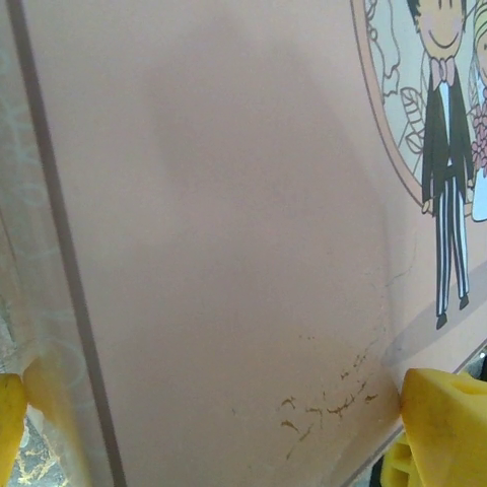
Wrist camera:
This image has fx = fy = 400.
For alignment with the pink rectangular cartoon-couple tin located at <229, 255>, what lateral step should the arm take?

Right by 0.4 cm.

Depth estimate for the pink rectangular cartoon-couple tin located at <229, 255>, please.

6.7 cm.

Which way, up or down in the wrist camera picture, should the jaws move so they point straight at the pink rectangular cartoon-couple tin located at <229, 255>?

Up.

